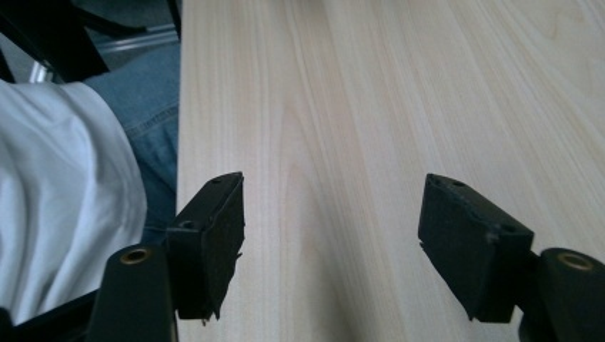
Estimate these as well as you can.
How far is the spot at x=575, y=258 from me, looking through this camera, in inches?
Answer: 2.5 inches.
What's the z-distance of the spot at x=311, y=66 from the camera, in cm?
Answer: 20.3 centimeters.
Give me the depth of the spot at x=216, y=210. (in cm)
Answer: 7.6 centimeters.
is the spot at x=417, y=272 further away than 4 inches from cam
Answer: Yes.
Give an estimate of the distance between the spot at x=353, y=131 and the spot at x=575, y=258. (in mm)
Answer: 125 millimeters.
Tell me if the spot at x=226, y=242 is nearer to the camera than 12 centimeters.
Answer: Yes.
